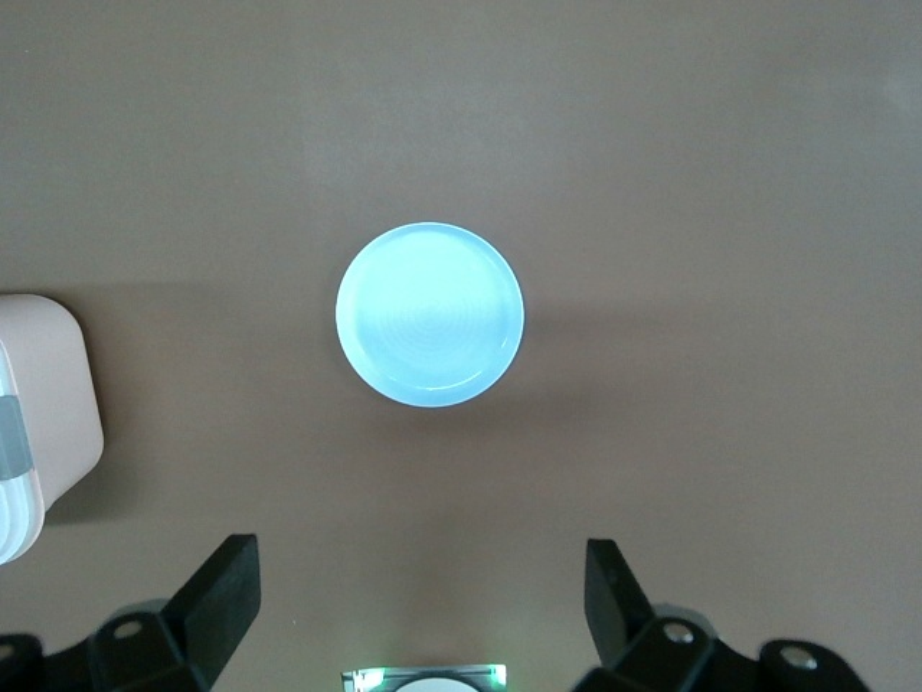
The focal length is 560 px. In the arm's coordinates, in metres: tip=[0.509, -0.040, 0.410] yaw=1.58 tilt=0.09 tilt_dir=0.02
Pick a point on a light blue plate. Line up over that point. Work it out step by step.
Light blue plate: at (430, 310)
Spot straight below the gripper: (449, 323)
Gap right in the image ~ -0.019 m
Gap up in the image ~ 0.013 m
Image right, in the arm's axes = (cos(yaw), sin(yaw)) = (cos(1.58), sin(1.58)) = (-0.009, 1.000)
Image up, in the arm's axes = (-sin(yaw), cos(yaw)) = (-1.000, -0.009)
Move = gap right * image right + gap up * image up = -0.019 * (-0.009, 1.000) + 0.013 * (-1.000, -0.009) = (-0.013, -0.019) m
New position = tip + move = (0.509, -0.040) + (-0.013, -0.019) = (0.496, -0.059) m
Distance to move = sqrt((-0.013)**2 + (-0.019)**2) = 0.023 m
Lined up to begin with (within 0.02 m)? 0.023 >= 0.02, so no
